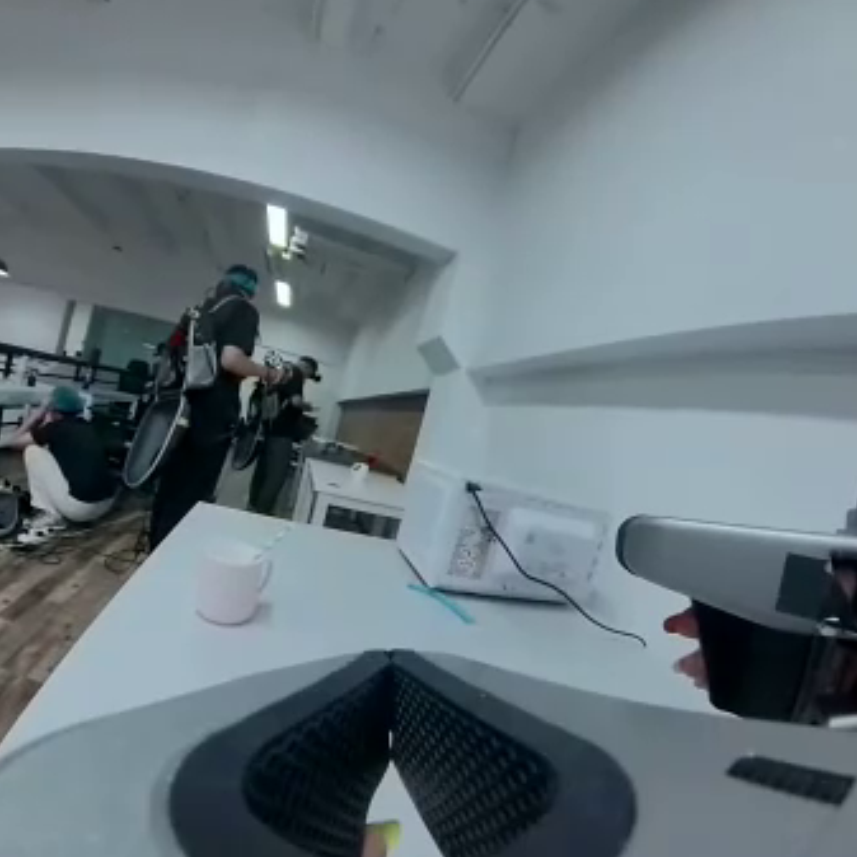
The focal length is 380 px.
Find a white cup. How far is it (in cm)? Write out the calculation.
Position in the image: (235, 578)
Edges: (196, 574), (263, 590)
Size in pixels = √((263 - 196)² + (590 - 574)²) = 69 px
True size ≈ 9.1 cm
Distance = focal length × true size / size in pixels = 380 × 9.1 / 69 = 50.1 cm
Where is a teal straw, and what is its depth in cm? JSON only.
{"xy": [436, 601], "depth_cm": 74.6}
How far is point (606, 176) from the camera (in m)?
1.15
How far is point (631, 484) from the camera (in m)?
1.00
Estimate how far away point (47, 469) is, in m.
1.87
